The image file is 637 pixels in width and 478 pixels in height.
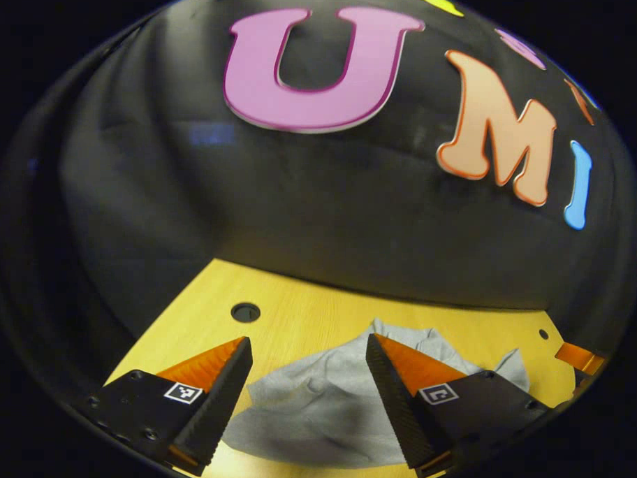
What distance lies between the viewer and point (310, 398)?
230mm

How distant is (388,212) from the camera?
13.42 inches

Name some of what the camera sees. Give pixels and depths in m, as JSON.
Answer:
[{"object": "smooth yellow wood-grain table", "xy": [299, 319], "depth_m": 0.386}, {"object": "grey sweatshirt", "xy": [319, 410], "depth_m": 0.217}]

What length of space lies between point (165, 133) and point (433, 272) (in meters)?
0.582

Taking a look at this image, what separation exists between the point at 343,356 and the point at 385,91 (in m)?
0.436

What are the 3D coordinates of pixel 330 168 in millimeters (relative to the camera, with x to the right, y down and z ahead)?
(17, -115, 304)

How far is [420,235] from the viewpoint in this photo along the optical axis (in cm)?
36.5

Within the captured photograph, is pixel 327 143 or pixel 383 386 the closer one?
pixel 383 386

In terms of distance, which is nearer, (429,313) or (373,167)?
(373,167)

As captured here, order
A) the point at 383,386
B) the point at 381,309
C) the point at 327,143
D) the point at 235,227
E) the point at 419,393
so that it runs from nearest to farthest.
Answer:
the point at 419,393, the point at 383,386, the point at 327,143, the point at 235,227, the point at 381,309

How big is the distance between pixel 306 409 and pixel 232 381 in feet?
0.712

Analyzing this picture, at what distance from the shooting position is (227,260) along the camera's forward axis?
43.9 centimetres

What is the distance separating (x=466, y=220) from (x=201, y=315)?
1.704ft

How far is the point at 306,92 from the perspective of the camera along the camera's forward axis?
23.3cm

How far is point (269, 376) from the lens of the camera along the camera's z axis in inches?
10.22

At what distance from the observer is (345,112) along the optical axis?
0.246 meters

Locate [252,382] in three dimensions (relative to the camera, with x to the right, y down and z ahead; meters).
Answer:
(-0.093, 0.232, 0.247)

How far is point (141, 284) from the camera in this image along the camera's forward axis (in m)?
0.433
